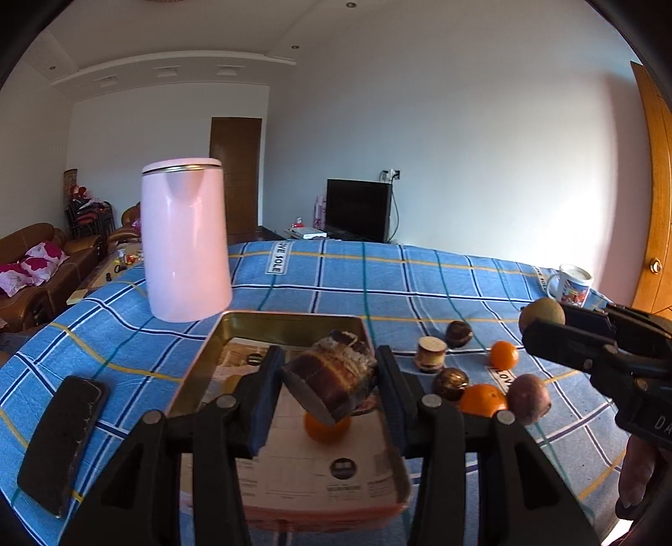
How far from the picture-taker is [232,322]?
265 millimetres

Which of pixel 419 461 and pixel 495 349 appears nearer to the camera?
pixel 419 461

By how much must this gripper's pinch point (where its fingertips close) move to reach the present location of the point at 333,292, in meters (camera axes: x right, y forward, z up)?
(0.007, 0.289, 0.027)

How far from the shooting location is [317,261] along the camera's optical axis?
1.522 feet

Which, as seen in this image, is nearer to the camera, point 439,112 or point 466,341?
point 466,341

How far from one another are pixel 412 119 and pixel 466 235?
0.898 metres

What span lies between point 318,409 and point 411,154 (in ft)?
6.038

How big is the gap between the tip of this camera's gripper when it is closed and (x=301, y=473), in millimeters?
98

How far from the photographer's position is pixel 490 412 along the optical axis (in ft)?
0.525

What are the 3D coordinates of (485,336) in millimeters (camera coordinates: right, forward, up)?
(228, 320, -71)

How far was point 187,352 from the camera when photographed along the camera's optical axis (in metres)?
0.251

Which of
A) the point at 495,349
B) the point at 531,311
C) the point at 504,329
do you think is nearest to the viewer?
the point at 531,311

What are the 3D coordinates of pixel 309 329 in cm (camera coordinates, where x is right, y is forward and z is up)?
(-2.0, 27.3, -4.5)

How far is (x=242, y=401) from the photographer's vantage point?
77mm

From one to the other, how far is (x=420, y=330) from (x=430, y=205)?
1.434 metres

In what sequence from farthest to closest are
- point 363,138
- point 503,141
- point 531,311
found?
point 363,138, point 503,141, point 531,311

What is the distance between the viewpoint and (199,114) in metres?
3.014

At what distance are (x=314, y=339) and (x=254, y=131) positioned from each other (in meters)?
4.530

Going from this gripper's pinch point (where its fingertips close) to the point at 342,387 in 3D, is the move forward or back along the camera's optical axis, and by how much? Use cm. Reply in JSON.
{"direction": "back", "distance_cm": 3.9}

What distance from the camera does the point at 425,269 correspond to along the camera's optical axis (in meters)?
0.468

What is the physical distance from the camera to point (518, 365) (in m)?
0.254

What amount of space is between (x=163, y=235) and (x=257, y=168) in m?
4.348

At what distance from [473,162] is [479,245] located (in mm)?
489

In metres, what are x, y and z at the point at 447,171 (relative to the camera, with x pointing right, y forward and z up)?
(0.734, 1.351, 0.717)

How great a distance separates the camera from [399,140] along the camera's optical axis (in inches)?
63.11

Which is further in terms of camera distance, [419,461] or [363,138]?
[363,138]

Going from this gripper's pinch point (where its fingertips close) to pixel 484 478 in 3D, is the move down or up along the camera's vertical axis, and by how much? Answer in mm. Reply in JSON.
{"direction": "down", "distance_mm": 23}
